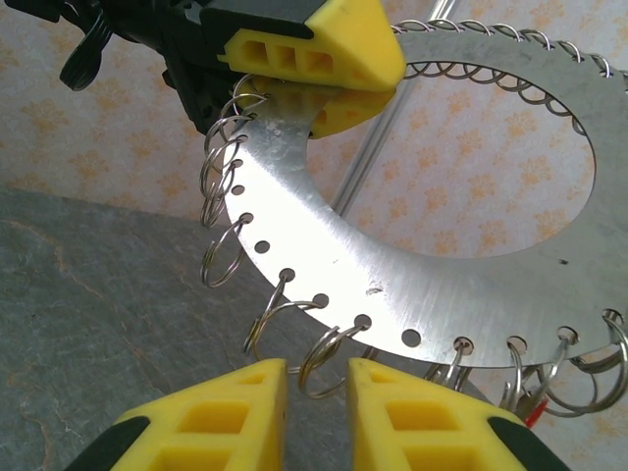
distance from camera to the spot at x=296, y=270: 10.0 centimetres
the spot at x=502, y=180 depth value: 68.2 centimetres
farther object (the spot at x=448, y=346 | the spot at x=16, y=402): the spot at x=16, y=402
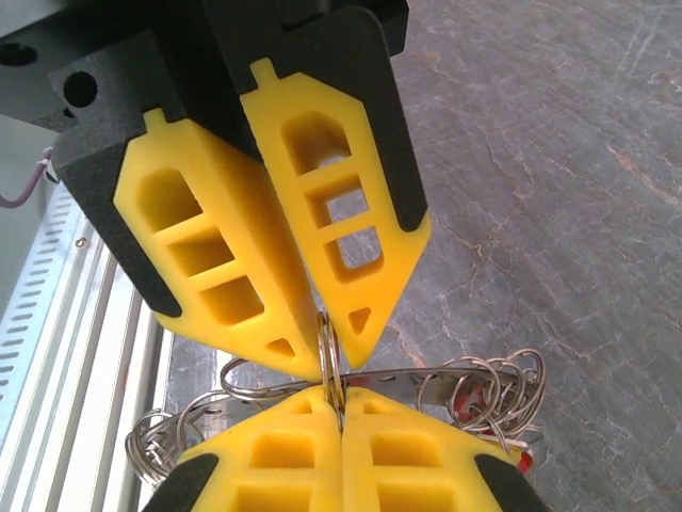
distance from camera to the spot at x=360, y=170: 7.7 centimetres
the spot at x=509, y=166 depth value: 37.3 centimetres
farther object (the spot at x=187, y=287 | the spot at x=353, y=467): the spot at x=187, y=287
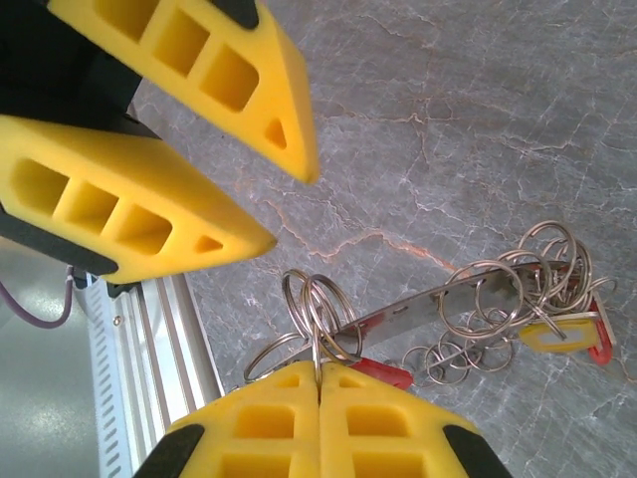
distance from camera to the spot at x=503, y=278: 13.9 centimetres
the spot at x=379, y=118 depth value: 30.9 centimetres
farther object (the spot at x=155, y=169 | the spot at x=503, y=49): the spot at x=503, y=49
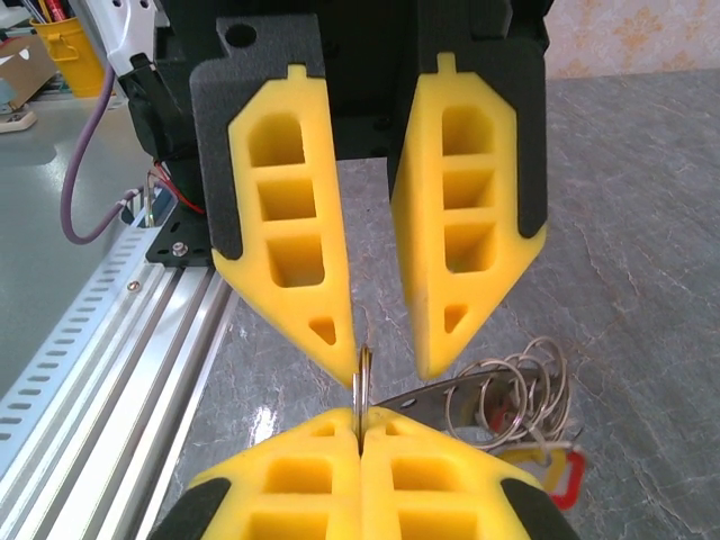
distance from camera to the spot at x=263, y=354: 31.8 centimetres
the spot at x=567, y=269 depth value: 34.4 centimetres
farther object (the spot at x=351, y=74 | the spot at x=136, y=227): the spot at x=136, y=227
